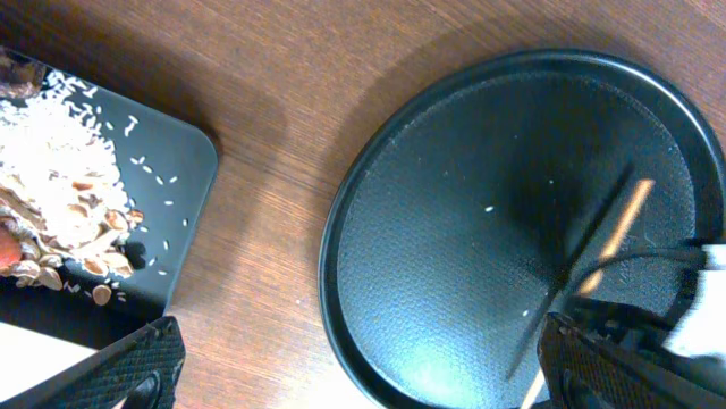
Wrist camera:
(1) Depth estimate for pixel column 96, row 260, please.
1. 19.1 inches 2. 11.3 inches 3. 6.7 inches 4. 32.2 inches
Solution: 2. 11.3 inches
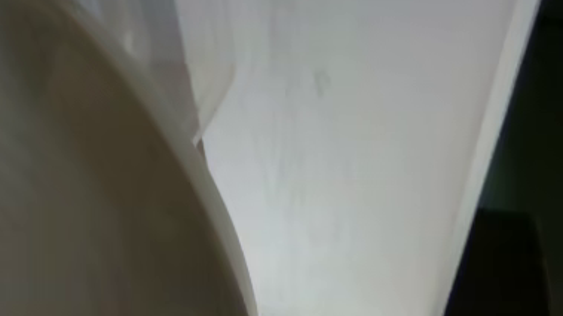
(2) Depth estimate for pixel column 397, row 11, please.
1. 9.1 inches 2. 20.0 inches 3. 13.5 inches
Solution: 2. 20.0 inches
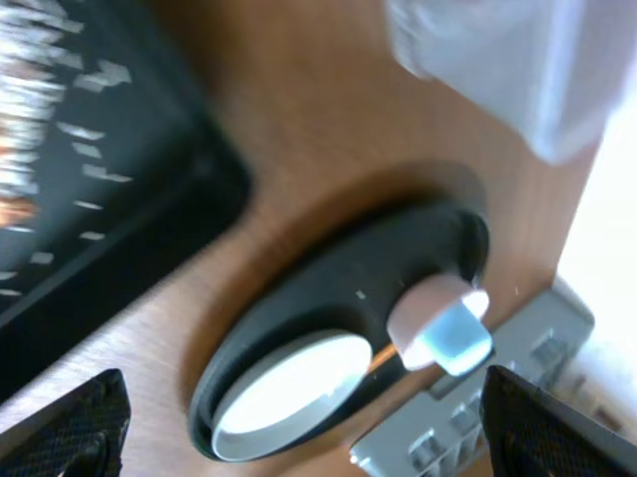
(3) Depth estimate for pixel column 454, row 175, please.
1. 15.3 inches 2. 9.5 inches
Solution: 1. 15.3 inches
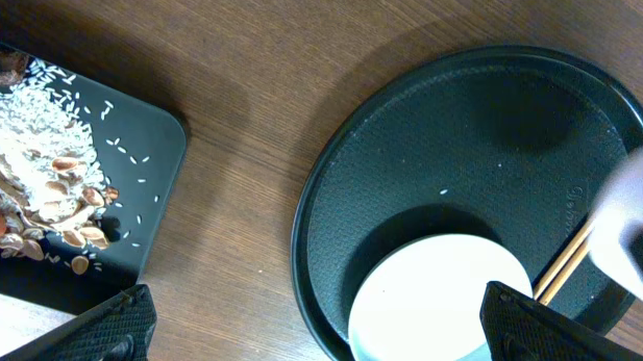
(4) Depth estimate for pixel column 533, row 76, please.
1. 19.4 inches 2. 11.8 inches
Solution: 2. 11.8 inches
